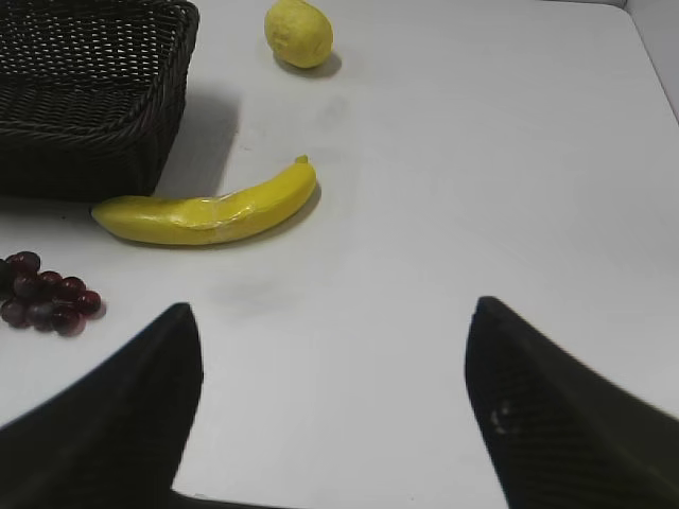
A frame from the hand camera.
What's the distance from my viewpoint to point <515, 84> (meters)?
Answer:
0.52 m
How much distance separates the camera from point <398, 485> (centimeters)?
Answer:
30 cm
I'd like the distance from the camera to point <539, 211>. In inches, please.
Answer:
16 in
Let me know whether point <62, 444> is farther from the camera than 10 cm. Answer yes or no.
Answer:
no
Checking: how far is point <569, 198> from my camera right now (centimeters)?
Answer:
42 cm
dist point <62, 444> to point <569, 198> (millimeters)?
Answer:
419 mm
